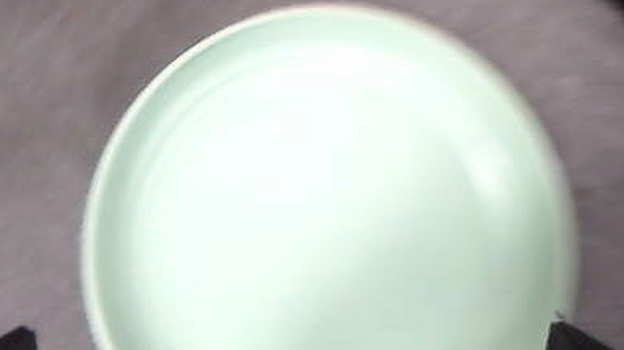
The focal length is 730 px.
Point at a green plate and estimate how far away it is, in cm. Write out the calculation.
Pixel: (329, 237)
Opposite edges: (83, 254), (574, 254)
Span in pixels = 574 - 83 = 491 px
Physical span ≈ 20.5 cm
Distance from the camera = focal length × physical span / span in pixels = 730 × 20.5 / 491 = 30.5 cm
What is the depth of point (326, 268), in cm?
32.4
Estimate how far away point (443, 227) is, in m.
0.332
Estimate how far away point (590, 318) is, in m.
0.343
